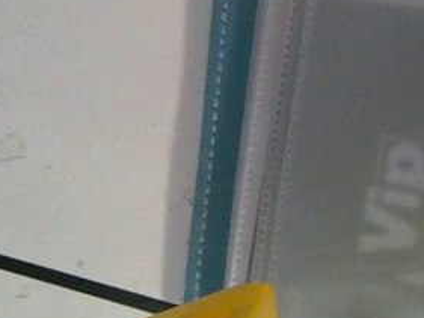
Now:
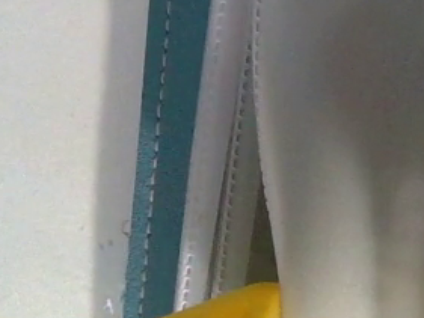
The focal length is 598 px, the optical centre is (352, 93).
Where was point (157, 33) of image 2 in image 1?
[215, 48]
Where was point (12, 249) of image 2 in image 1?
[105, 213]
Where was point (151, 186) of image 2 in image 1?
[210, 164]
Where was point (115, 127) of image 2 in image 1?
[182, 119]
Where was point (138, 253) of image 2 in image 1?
[199, 210]
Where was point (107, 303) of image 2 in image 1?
[175, 253]
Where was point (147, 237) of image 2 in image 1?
[206, 197]
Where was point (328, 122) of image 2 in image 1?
[334, 105]
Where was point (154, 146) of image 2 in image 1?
[212, 130]
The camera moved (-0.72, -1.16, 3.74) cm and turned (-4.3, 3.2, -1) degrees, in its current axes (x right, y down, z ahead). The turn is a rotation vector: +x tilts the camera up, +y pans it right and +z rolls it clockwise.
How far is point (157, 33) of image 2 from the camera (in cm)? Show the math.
Match in image 1: (215, 48)
Lens distortion: small
Without the rotation = (215, 48) rotated by (4.3, -3.2, 1) degrees = (179, -1)
Parallax in y = -1 - 33 = -34 px
Pixels from centre = -1 - 93 = -94 px
Depth = (focal length · move down - pixels from centre · move ahead) / parallax = (598 · (-1.16) - (-94) · 3.74) / (-34) = (-693.68 - (-351.56)) / (-34) = -342.12 / (-34) = 10.1 cm
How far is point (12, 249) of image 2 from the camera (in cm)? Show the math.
Match in image 1: (105, 213)
Lens distortion: small
Without the rotation = (105, 213) rotated by (4.3, -3.2, 1) degrees = (66, 165)
Parallax in y = 165 - 249 = -84 px
Pixels from centre = 165 - 93 = 72 px
Depth = (focal length · move down - pixels from centre · move ahead) / parallax = (598 · (-1.16) - 72 · 3.74) / (-84) = (-693.68 - 269.28) / (-84) = -962.96 / (-84) = 11.5 cm
